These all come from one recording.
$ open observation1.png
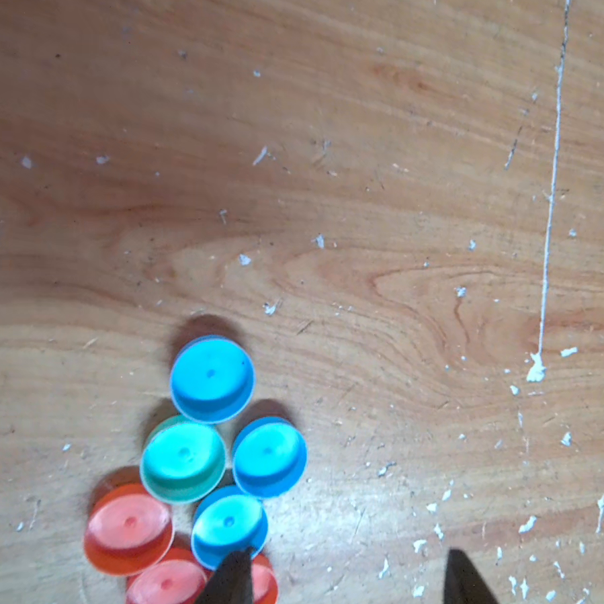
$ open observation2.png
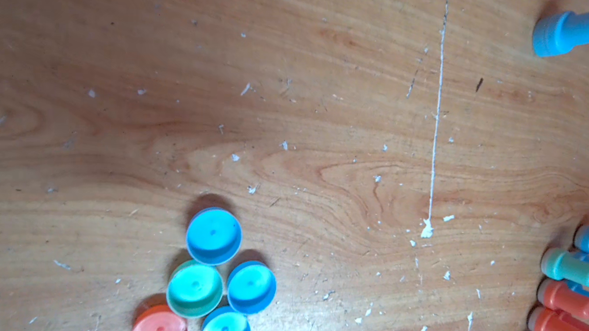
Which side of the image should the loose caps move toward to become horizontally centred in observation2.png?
Right.
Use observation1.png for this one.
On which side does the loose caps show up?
Left.
